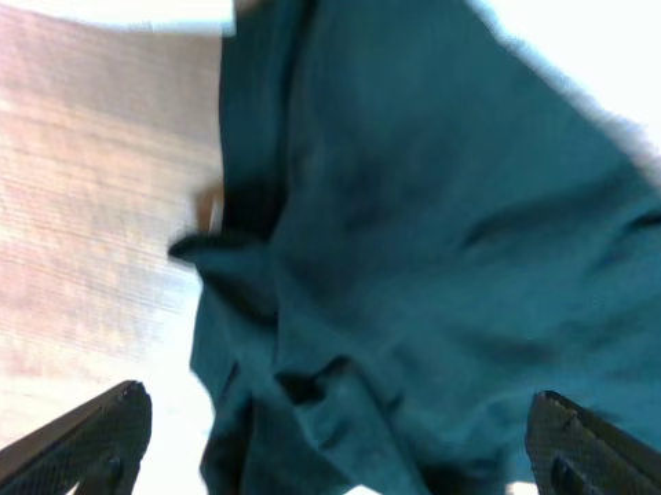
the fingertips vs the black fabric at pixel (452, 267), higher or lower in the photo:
Lower.
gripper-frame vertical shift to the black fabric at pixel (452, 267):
28mm down.
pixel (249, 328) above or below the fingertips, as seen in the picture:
Above.
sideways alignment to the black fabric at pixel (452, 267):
52mm right.
